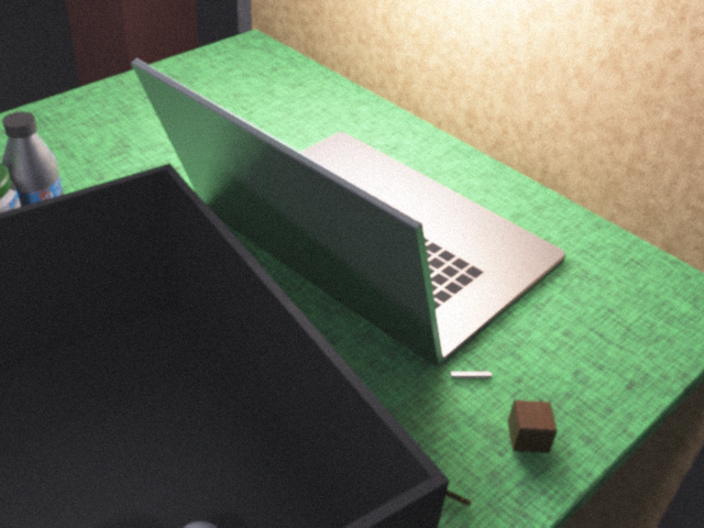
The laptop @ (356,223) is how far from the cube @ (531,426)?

The Euclidean distance from the cube @ (531,426) to the laptop @ (356,223) measures 23.3 centimetres.

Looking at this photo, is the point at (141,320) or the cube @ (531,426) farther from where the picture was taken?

Seen from the camera, of the point at (141,320) and the cube @ (531,426) the further one is the point at (141,320).

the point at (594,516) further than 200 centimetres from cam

No.

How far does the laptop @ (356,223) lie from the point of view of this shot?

From where the picture was taken, the laptop @ (356,223) is about 67.9 centimetres away.

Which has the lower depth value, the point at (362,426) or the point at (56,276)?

Of the point at (362,426) and the point at (56,276), the shallower in depth is the point at (362,426).

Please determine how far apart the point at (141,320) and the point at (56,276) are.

The point at (141,320) and the point at (56,276) sit about 11.3 centimetres from each other.

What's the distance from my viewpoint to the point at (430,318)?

Along the camera's viewing axis, the point at (430,318) is 71.6 centimetres out.

